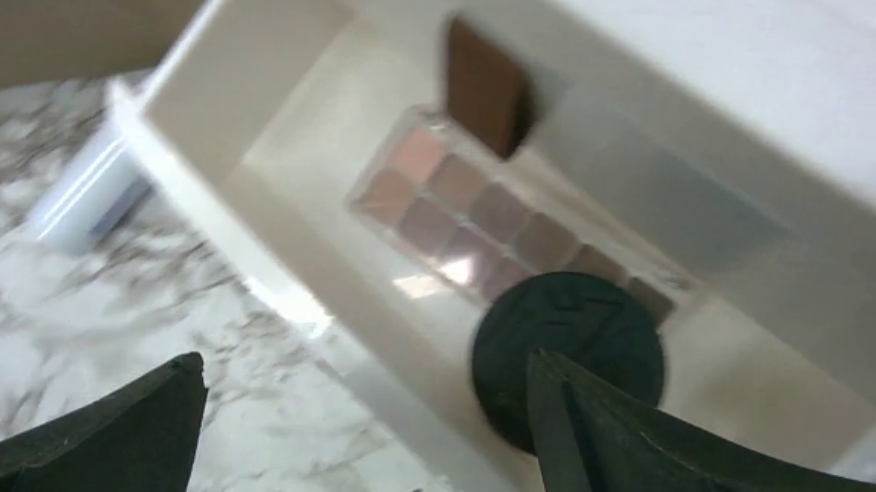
**Which direction, left or right, do you sweep the black round compact to get it farther from the gripper, as the camera sees it?
a: left
b: right**
b: right

**Does moving the brown palette leftward, as the camera sees it, eat into the gap between it and the black round compact?
a: yes
b: no**
b: no

**Measuring distance in pixels from the image's bottom edge, which of the brown palette or the black round compact is farther?
a: the brown palette
b: the black round compact**
a: the brown palette

